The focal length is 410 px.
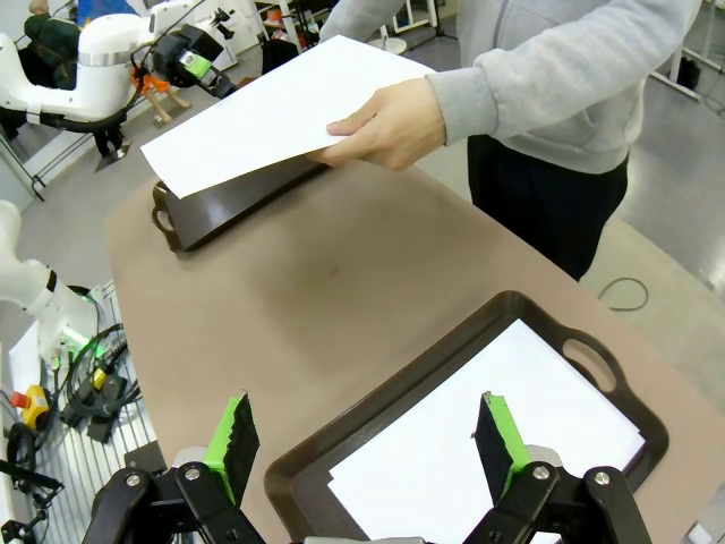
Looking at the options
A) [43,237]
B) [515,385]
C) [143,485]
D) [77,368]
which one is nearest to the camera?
[143,485]

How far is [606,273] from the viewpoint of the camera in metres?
1.465

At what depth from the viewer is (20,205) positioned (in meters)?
3.182

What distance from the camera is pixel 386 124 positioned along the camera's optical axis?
0.365 m

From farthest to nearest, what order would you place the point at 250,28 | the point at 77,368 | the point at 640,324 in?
1. the point at 250,28
2. the point at 640,324
3. the point at 77,368

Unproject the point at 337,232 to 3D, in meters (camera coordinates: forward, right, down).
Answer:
(0.656, -0.045, -0.083)

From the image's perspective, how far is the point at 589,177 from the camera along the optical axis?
621 mm

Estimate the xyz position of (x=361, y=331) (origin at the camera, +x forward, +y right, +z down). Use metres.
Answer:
(0.540, -0.004, 0.062)

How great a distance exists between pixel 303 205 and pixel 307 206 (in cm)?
1.1

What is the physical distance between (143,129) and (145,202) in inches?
125.17

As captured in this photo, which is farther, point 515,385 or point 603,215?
point 603,215

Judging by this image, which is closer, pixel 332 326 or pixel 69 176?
pixel 332 326

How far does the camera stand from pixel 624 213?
5.236 ft

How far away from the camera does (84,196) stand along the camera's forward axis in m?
2.859

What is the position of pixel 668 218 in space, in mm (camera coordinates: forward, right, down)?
(1522, 1421, -310)

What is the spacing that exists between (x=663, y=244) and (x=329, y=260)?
1.612 m

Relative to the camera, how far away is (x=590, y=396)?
16.31 inches

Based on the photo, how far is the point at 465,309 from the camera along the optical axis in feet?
1.724

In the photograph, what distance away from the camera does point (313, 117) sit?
16.25 inches

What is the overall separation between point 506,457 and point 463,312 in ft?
1.410

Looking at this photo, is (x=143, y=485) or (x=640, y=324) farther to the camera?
(x=640, y=324)

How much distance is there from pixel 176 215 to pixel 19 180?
4.014 meters

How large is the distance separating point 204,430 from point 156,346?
0.613 ft
